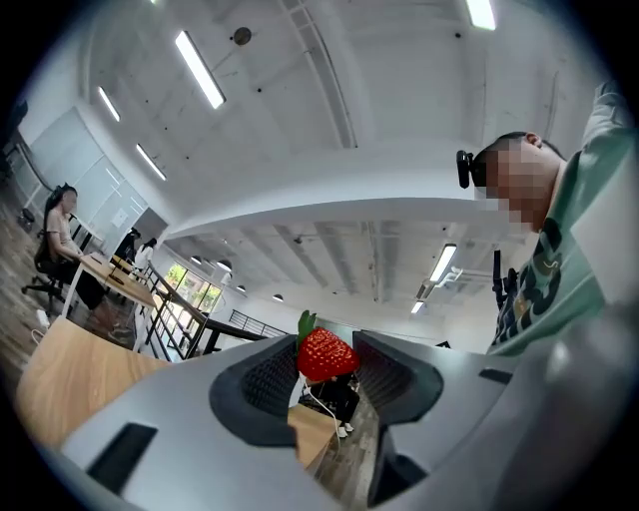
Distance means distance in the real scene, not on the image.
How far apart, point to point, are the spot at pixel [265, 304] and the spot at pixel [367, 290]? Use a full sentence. The distance of the spot at pixel [265, 304] from the spot at pixel [367, 290] is about 17.9 feet.
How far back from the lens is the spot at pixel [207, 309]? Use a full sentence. The estimated depth of the spot at pixel [207, 309] from the camera is 23.0 feet.
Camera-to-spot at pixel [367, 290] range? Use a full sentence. The depth of the spot at pixel [367, 290] is 19.5 feet.
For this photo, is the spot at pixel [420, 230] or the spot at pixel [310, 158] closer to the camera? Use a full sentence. Out of the spot at pixel [420, 230] and the spot at pixel [310, 158], closest to the camera is the spot at pixel [310, 158].
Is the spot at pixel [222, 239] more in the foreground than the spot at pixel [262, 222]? no
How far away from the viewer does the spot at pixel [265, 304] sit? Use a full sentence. The distance from the camera to the spot at pixel [265, 304] is 25.6 feet.
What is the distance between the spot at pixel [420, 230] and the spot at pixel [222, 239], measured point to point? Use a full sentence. The distance of the spot at pixel [420, 230] from the spot at pixel [222, 239] is about 22.1 feet.
